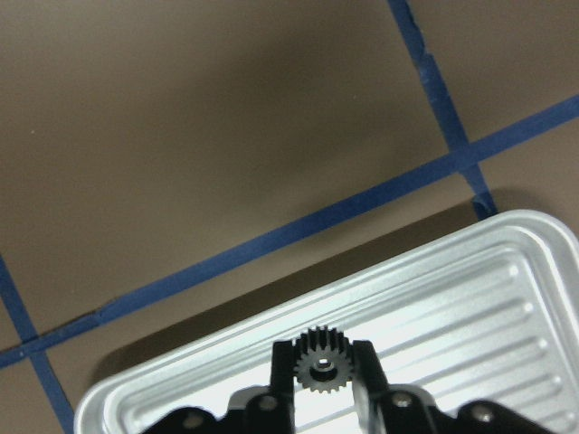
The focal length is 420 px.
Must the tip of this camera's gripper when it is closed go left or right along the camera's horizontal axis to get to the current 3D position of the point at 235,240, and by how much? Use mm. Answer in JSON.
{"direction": "left", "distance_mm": 40}

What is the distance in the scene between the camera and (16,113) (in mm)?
218

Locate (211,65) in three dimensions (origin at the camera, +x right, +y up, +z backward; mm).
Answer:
(-40, 76, -210)

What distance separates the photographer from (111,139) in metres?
0.215

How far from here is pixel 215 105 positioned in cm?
21.0

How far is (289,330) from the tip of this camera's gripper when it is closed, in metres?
0.052

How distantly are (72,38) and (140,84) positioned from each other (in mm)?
43

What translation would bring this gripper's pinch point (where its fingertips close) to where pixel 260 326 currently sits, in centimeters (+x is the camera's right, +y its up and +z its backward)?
(-2.7, 0.3, -5.0)

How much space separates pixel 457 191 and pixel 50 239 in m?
0.208

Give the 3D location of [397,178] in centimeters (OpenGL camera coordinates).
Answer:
(5.2, 1.9, -20.6)

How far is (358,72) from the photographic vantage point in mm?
205

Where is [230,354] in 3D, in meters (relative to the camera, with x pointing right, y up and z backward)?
(-0.031, -0.070, -0.213)

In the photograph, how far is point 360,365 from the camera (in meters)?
0.136

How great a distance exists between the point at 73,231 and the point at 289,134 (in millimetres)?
122

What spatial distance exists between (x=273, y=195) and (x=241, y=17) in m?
0.089

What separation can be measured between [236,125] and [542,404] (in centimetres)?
20.4

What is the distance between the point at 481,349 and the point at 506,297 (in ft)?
0.092

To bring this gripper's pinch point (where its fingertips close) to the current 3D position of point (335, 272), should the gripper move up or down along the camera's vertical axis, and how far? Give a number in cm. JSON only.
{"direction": "up", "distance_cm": 3.0}

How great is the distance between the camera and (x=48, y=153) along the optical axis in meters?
0.218

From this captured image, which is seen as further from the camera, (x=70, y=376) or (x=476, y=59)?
(x=70, y=376)

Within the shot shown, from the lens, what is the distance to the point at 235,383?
21.4 centimetres

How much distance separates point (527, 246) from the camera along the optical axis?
20.1 cm

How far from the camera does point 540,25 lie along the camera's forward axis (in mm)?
198
